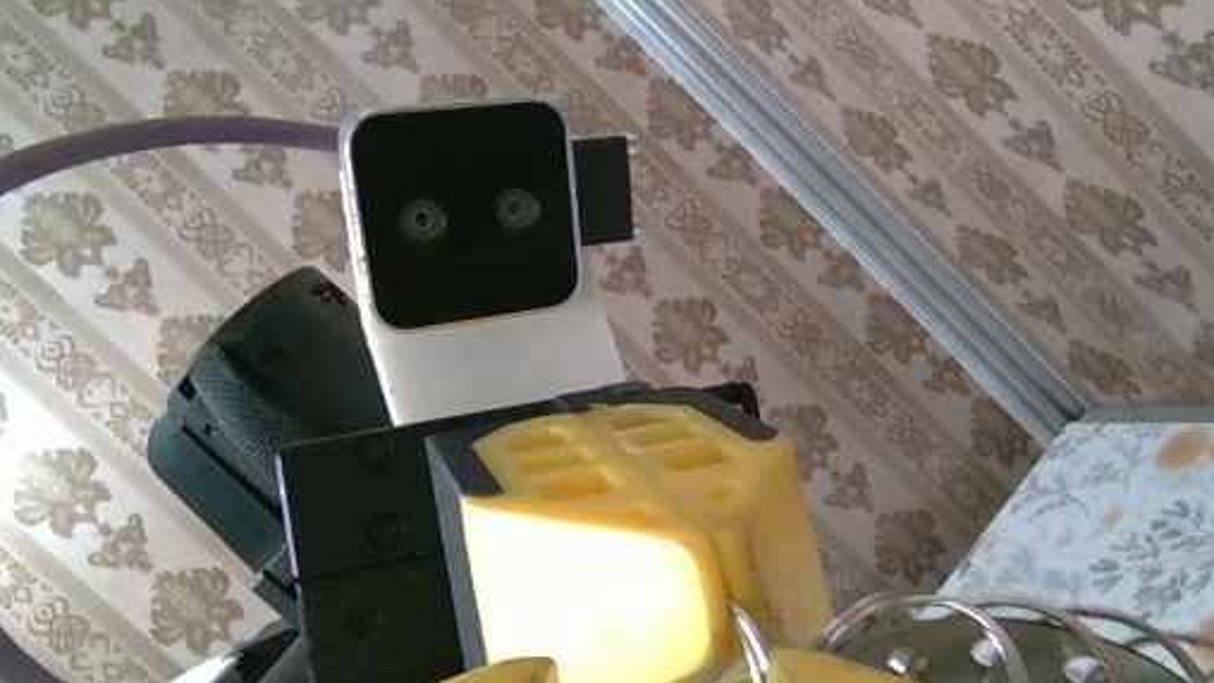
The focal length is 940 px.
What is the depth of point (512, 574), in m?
0.12
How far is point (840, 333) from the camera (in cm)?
83.3
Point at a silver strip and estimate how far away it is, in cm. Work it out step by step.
Location: (945, 299)
Edges: (708, 106), (749, 65)
Span in the image = √((749 - 708)² + (106 - 65)²) = 58 px
True span ≈ 4.8 cm
Distance = focal length · true span / span in the image = 940 · 4.8 / 58 = 77.8 cm
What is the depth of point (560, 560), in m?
0.11
